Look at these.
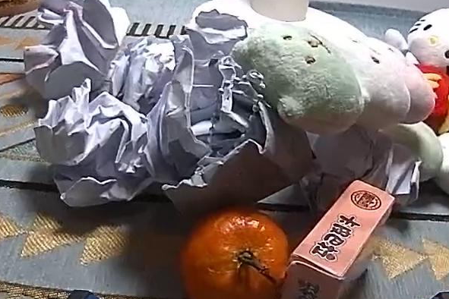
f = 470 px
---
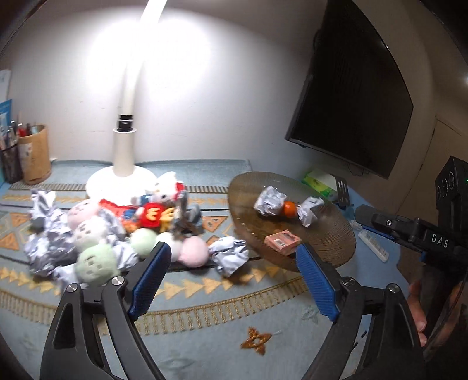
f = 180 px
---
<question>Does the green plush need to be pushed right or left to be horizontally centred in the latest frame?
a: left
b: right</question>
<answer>b</answer>
